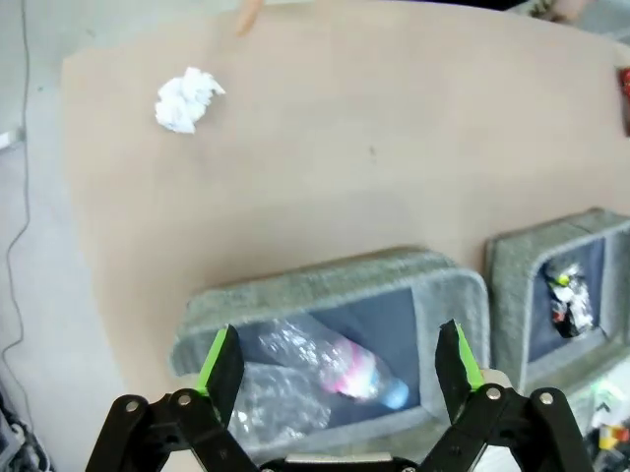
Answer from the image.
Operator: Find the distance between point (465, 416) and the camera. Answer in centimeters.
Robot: 8.4 cm.
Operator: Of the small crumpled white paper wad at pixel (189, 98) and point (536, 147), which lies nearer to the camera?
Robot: The small crumpled white paper wad at pixel (189, 98) is closer.
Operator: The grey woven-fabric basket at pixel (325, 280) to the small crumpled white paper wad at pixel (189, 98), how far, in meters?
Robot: I'd say 0.209 m.
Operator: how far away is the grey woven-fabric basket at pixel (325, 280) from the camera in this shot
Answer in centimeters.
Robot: Looks like 31.5 cm.
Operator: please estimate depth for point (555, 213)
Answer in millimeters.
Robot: 400 mm or so.
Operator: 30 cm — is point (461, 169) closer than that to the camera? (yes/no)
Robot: No.
